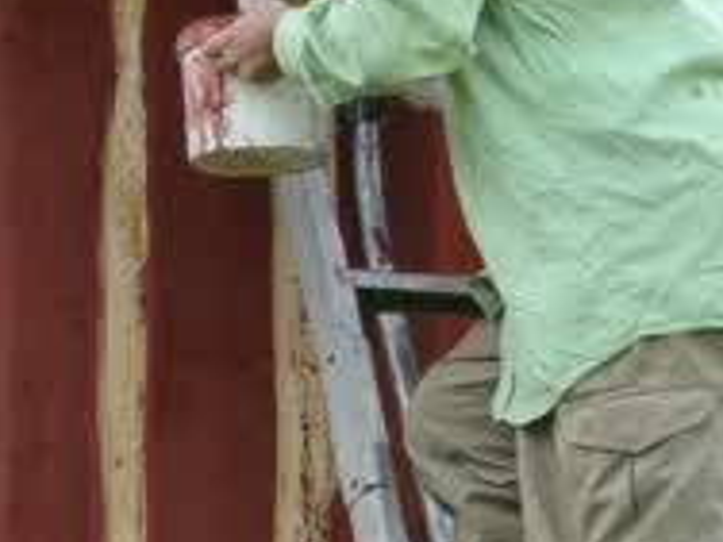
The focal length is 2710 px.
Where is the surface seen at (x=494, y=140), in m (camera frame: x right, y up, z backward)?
(0.17, 0.17, -3.54)

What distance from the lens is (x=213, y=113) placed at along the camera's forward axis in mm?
3812

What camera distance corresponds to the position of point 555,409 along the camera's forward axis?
343 cm

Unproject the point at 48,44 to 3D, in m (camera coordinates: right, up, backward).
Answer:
(-0.51, 0.37, -4.41)

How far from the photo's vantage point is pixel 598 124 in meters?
3.43

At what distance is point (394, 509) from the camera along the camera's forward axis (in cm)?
375

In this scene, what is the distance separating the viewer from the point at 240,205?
4.50 m

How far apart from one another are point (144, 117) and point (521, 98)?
1119 mm

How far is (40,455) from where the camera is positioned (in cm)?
428

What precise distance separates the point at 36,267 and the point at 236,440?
1.43ft

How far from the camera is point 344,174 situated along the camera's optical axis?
4568mm

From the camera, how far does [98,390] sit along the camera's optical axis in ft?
14.2

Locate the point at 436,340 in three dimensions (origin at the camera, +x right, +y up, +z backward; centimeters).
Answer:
(13, -12, -458)

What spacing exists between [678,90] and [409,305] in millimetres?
753

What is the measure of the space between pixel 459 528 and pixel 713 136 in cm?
68

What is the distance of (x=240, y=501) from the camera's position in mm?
4411
